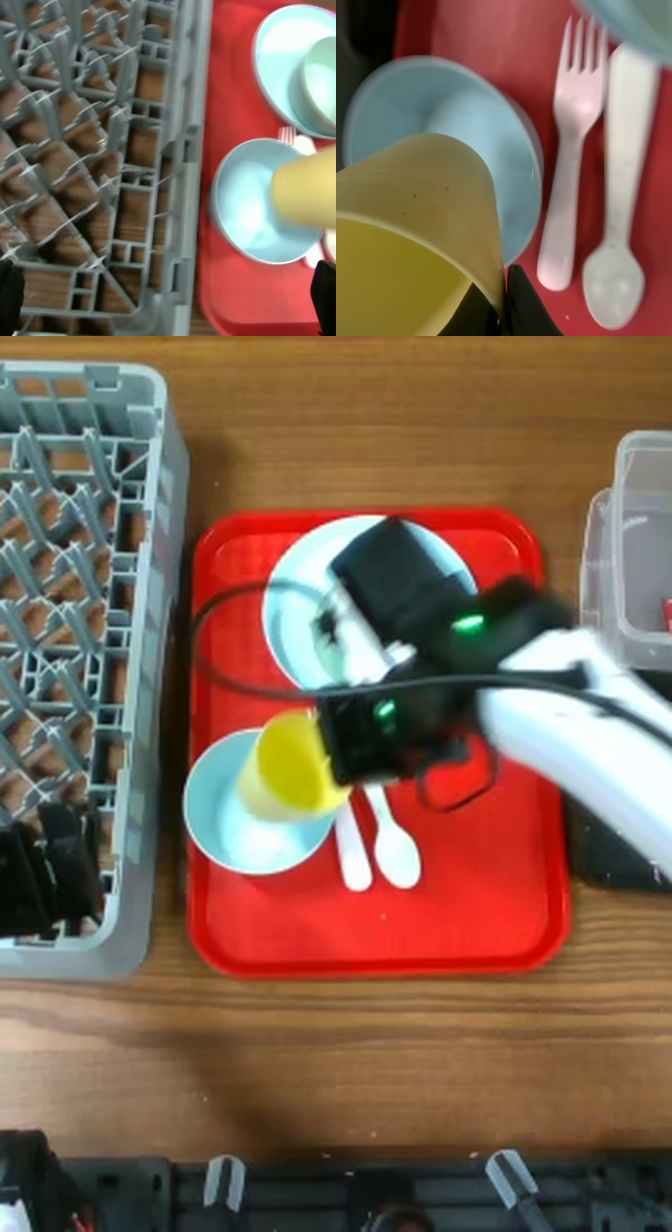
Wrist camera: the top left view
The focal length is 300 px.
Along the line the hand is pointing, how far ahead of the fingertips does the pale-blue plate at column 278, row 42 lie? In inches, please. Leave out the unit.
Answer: 13.8
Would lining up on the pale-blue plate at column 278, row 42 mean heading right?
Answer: yes
